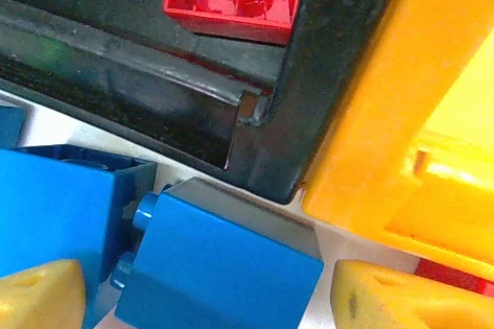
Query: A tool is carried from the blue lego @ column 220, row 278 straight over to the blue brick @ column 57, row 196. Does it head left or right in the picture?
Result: left
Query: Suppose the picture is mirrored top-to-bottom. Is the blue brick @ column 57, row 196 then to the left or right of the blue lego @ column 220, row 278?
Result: left
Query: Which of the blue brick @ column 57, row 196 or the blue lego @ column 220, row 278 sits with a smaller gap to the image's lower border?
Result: the blue lego
